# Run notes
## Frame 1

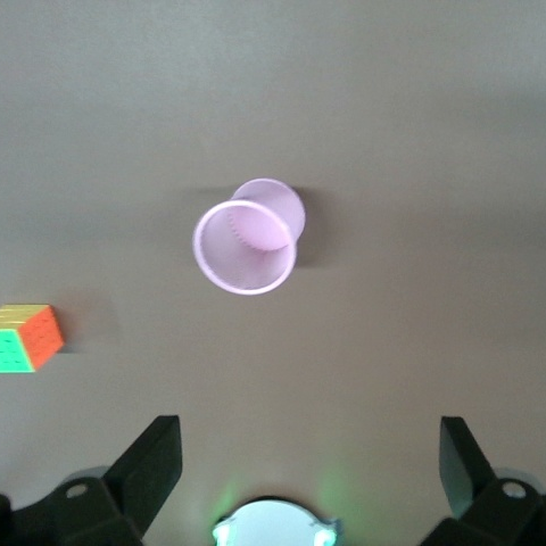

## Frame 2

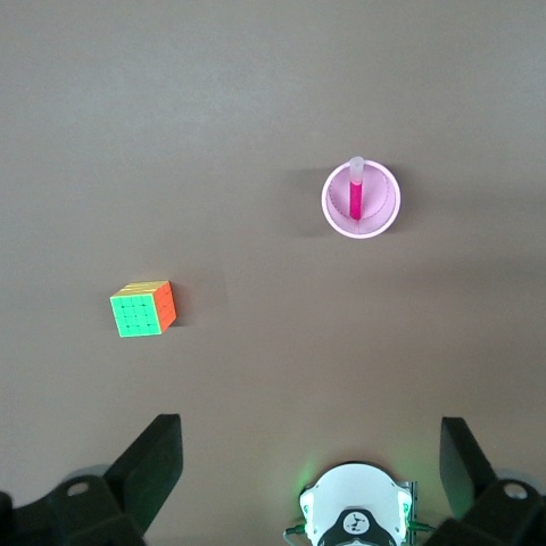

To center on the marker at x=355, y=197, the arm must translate right.
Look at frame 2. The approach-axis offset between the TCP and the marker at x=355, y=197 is 15.5 inches.
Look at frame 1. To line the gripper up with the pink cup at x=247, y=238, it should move 3.5 inches left and 3.0 inches up.
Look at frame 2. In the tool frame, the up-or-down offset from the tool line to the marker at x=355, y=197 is 5.0 inches up.
